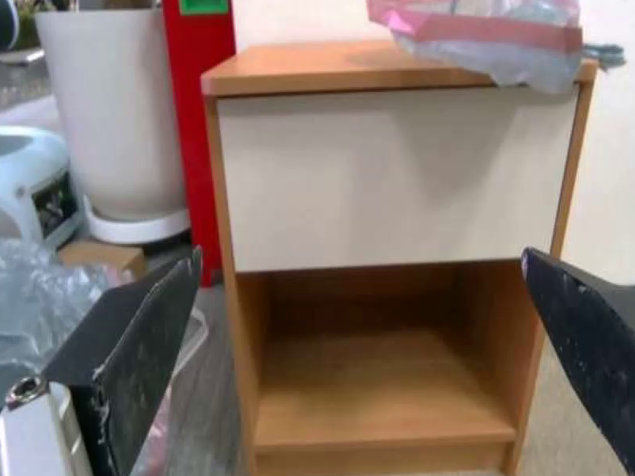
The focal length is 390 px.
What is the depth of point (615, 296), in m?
0.089
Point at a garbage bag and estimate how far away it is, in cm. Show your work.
Position in the image: (483, 24)
Endpoints: (387, 28), (581, 28)
Size in the image = 581 - 387 = 194 px
True size: about 15.2 cm
Distance from the camera = focal length * true size / size in the image = 390 * 15.2 / 194 = 30.6 cm
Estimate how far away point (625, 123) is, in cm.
72.6
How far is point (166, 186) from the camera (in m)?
1.020
